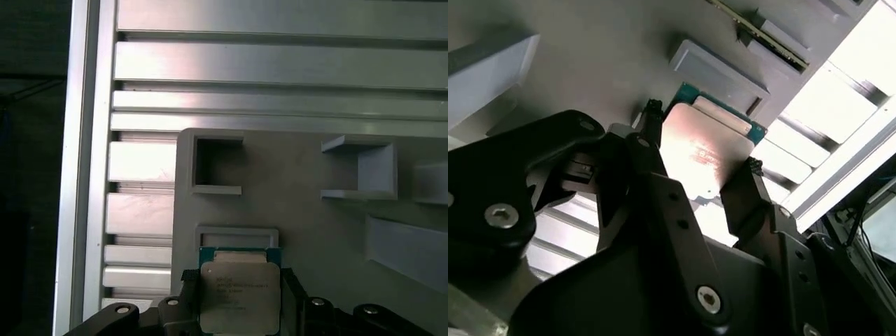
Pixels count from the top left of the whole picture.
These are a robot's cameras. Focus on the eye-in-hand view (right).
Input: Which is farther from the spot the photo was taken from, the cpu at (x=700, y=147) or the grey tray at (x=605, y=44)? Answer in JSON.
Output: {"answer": "grey tray"}
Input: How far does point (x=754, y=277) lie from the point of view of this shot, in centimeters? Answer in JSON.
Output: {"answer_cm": 8.3}
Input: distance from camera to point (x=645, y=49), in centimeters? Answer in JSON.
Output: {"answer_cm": 17.2}
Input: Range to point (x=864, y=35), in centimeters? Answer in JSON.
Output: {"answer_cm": 17.1}
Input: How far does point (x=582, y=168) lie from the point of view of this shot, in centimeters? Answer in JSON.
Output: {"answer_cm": 10.3}
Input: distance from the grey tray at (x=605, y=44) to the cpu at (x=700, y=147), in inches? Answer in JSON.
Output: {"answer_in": 3.3}
